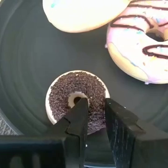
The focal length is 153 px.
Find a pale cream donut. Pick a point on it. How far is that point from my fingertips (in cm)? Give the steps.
Where the fingertips would meet: at (96, 110), depth ≈ 10.9 cm
Pale cream donut: at (82, 11), depth ≈ 11.3 cm
Forward = object depth − fingertip depth = 11.3 − 10.9 = 0.4 cm
Right of the fingertips ≈ -1.0 cm
Down from the fingertips ≈ -7.3 cm
Distance = √(forward² + right² + down²) = √(0.4² + (-1.0)² + (-7.3)²) = 7.4 cm
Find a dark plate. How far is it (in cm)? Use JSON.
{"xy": [16, 70], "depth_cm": 13.9}
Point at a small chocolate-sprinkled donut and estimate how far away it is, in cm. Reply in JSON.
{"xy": [73, 91], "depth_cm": 11.0}
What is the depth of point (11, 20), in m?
0.147
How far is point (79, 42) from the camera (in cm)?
15.1
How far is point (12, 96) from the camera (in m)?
0.127
